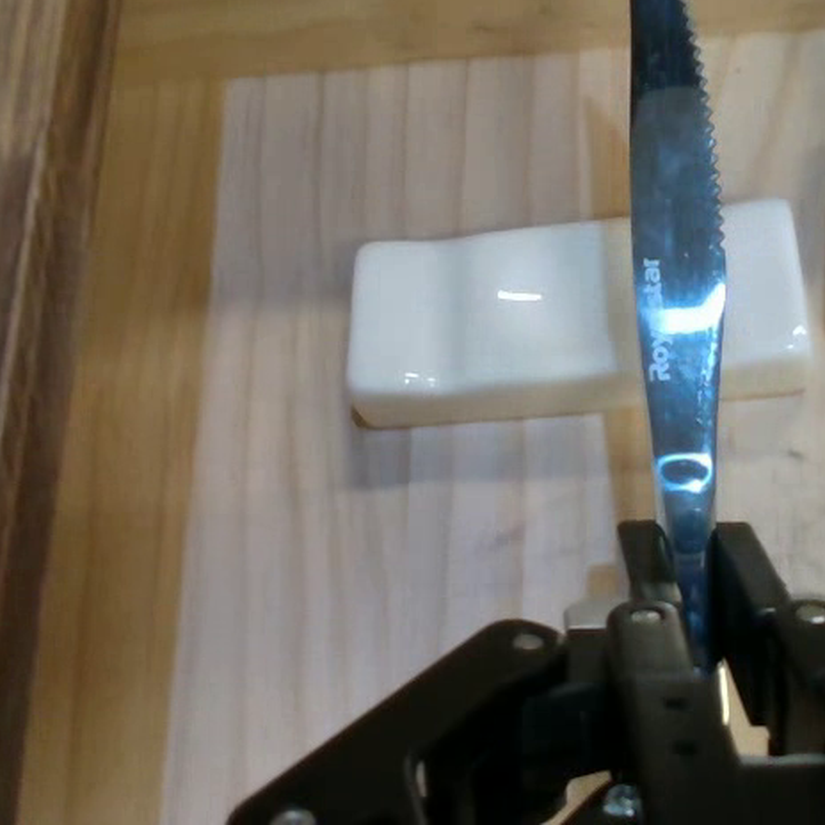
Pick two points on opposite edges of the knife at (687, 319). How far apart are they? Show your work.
Physical span ≈ 1.4 cm
Edge pixels: (637, 322), (722, 318)
Span in pixels = √((722 - 637)² + (322 - 318)²) = 85 px
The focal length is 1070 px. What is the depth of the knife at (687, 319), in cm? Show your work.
Depth = focal length × physical span / span in pixels = 1070 × 1.4 / 85 = 17.6 cm
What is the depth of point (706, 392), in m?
0.179
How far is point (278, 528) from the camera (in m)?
0.262
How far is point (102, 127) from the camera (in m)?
0.186
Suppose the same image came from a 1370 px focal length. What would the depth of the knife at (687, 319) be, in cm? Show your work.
Depth = focal length × physical span / span in pixels = 1370 × 1.4 / 85 = 22.6 cm
